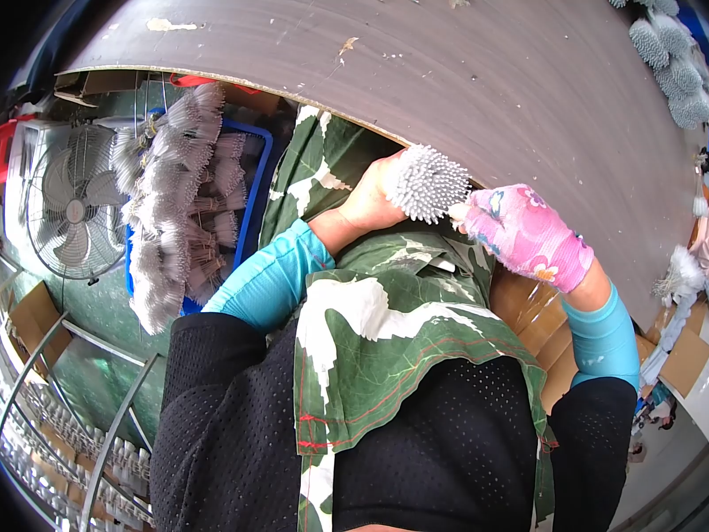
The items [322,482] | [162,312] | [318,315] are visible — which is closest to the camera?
[322,482]

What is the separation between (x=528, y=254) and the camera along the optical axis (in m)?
0.178

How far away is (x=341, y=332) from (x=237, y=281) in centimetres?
15.7

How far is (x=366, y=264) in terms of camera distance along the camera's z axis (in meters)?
0.294

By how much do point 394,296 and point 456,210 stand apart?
9.4 cm

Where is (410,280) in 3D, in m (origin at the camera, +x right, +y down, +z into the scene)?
(0.053, 0.014, 0.254)

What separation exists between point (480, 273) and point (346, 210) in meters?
0.218

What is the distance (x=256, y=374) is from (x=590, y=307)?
0.277 m

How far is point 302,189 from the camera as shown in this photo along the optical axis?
13.17 inches

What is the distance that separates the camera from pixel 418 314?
23.2cm

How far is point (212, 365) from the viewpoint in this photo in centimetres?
19.5

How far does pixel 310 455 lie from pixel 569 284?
21.9 cm

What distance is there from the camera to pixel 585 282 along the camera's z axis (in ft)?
0.513

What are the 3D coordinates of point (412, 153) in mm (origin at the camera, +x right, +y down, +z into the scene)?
(53, -106, 237)

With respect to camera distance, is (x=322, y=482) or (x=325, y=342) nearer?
(x=322, y=482)

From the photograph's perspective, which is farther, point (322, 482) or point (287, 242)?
point (287, 242)

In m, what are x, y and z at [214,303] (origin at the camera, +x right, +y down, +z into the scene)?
(-0.153, 0.038, 0.266)

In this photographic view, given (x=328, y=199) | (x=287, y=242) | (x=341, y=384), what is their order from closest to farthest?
(x=341, y=384), (x=287, y=242), (x=328, y=199)

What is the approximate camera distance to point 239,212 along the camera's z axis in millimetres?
689

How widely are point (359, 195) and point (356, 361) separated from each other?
0.634ft

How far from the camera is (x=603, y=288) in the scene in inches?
6.09

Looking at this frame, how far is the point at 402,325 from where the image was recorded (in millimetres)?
218

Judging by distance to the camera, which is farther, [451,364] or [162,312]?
[162,312]
